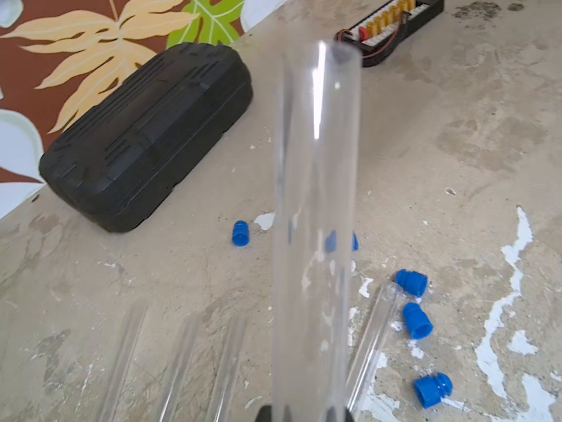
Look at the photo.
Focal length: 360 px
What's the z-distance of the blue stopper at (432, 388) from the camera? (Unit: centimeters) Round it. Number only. 22
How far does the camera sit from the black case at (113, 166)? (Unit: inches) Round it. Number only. 14
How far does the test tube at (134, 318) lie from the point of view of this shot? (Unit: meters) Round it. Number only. 0.32
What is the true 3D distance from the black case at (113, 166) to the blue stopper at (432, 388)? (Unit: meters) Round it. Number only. 0.33
